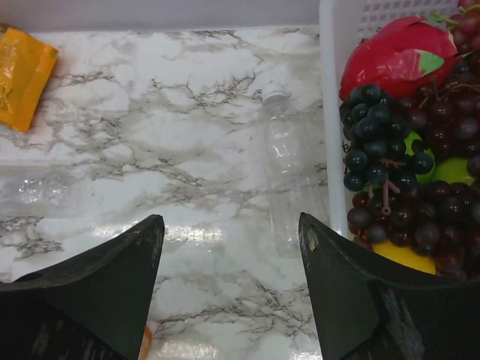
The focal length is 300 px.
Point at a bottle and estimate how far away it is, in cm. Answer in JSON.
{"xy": [292, 181], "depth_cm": 36.7}
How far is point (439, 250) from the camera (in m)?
0.248
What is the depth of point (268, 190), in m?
0.370
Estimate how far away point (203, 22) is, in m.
0.421
